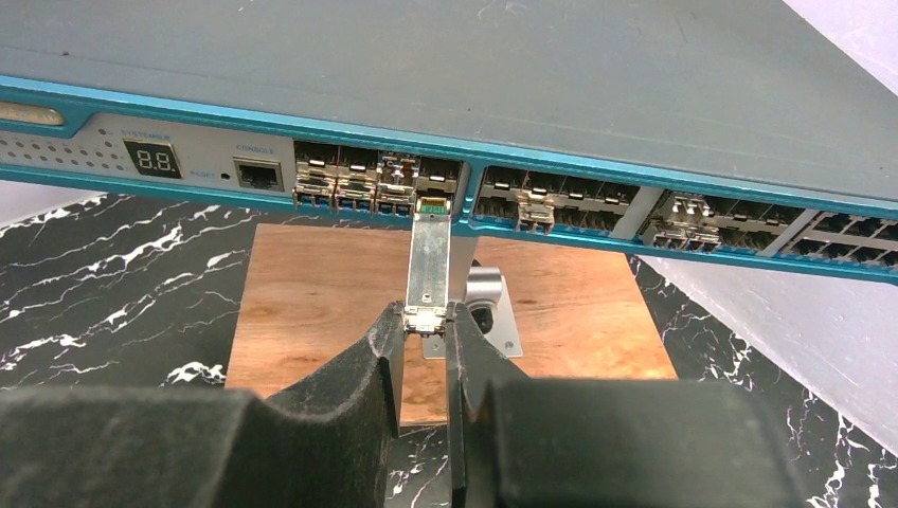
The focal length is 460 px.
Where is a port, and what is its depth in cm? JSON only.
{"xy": [256, 171], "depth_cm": 16.5}
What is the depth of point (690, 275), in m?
0.575
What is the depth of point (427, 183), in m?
0.165
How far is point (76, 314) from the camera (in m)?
0.407
